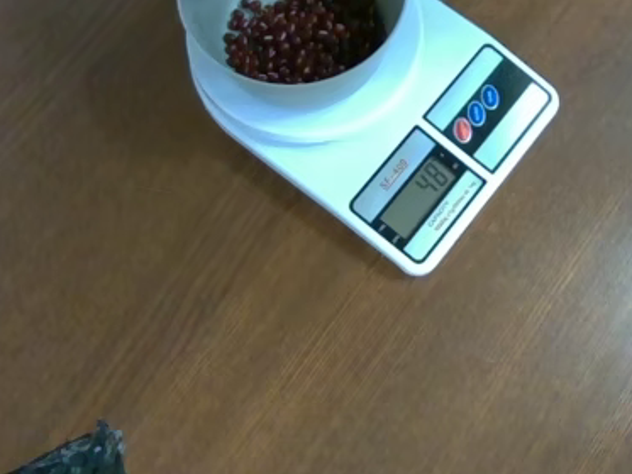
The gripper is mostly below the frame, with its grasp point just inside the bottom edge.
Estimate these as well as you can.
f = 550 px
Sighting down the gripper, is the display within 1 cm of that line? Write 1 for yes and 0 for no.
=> 0
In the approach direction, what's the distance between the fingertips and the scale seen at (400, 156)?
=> Measured along the approach axis, the fingertips are short of the scale by 26.0 cm.
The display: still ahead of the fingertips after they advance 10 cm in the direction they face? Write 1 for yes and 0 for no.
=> 1
